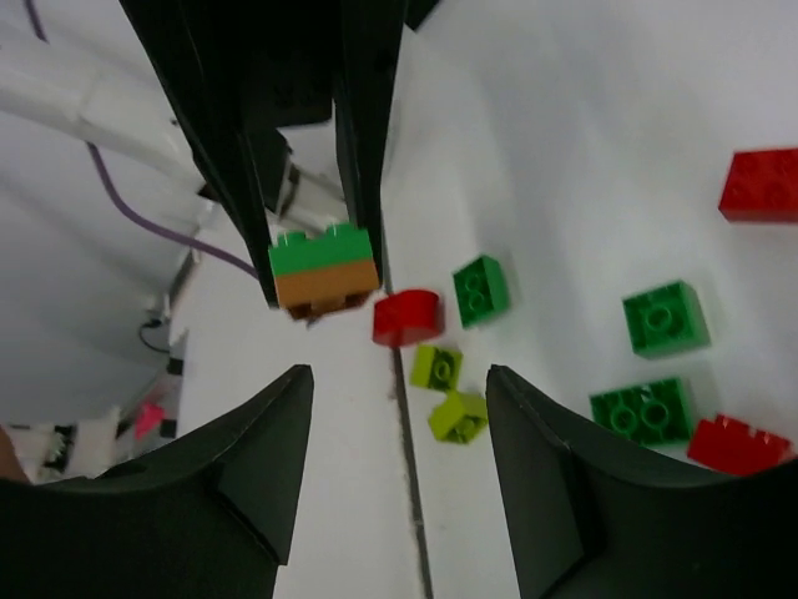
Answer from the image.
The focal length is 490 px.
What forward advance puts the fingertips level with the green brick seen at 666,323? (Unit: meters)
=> The green brick seen at 666,323: 0.073 meters.
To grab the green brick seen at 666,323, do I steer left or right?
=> From what I can see, right.
